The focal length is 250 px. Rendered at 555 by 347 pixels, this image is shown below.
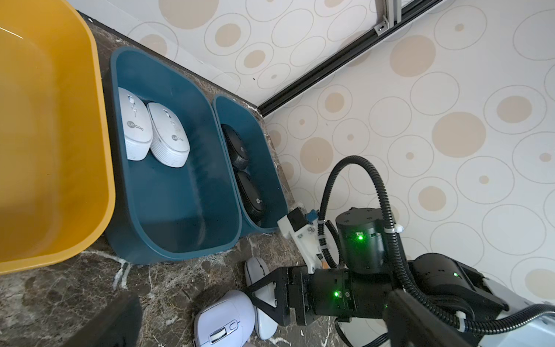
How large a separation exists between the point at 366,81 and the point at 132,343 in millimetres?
765

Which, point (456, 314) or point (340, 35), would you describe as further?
point (340, 35)

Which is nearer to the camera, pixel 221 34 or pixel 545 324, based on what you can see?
pixel 545 324

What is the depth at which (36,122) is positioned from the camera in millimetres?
218

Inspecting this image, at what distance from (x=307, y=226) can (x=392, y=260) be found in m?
0.123

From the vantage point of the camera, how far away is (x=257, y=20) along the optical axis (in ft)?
1.667

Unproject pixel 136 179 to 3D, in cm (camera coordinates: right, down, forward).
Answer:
(-17.4, 0.7, 29.1)

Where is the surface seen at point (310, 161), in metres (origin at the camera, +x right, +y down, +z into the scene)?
(0.100, -0.037, 0.787)

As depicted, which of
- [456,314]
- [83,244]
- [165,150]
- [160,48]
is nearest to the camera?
[83,244]

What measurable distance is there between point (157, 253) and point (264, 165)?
1.097ft

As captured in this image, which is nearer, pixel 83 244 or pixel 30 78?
pixel 83 244

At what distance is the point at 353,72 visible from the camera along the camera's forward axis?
0.733 m

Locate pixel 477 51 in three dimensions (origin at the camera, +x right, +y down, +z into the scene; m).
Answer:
(0.479, -0.277, 0.618)

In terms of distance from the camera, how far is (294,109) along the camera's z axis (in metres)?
0.809

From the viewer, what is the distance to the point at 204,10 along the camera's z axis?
0.438 m

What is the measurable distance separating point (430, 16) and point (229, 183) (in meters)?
0.679

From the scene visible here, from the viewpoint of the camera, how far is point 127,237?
0.213m

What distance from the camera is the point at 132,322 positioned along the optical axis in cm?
8.8

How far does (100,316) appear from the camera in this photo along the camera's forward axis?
76 millimetres

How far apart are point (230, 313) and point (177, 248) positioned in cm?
9.9

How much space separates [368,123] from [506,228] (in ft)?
1.244

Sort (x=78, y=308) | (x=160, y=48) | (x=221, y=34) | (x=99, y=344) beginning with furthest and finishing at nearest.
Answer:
(x=221, y=34)
(x=160, y=48)
(x=78, y=308)
(x=99, y=344)

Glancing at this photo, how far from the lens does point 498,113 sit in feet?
1.980
